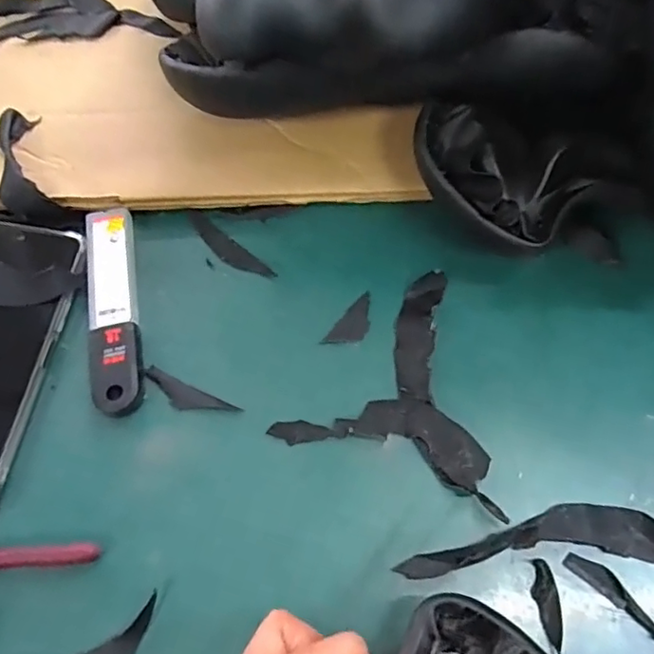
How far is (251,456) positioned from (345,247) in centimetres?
13.5

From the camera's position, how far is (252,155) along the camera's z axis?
1.258ft

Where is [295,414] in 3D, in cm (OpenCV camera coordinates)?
(-1.6, 4.6, 31.4)

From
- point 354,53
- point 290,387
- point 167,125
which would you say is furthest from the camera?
point 167,125

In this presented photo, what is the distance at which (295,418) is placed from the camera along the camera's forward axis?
313 mm

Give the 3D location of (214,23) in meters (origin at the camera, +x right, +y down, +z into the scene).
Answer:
(-0.052, -0.141, 0.272)

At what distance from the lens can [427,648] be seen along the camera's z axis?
231 mm

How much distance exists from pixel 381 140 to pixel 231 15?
0.133 meters

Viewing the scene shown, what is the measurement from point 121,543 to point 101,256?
0.531ft

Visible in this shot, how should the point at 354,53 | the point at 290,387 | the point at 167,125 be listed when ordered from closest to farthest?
the point at 354,53, the point at 290,387, the point at 167,125

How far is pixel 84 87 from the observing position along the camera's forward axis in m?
0.412

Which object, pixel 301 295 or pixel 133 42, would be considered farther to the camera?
pixel 133 42

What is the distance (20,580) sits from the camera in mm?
294

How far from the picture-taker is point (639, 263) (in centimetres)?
34.1

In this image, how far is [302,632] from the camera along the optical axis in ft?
0.766

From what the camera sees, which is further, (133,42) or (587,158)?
(133,42)

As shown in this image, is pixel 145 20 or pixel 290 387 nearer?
pixel 290 387

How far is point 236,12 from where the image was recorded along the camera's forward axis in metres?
0.268

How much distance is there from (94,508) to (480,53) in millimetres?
305

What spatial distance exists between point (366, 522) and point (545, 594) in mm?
86

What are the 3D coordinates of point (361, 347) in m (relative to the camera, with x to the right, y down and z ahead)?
(0.019, 0.012, 0.331)

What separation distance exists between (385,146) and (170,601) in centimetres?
28.2

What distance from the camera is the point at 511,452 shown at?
0.297 m
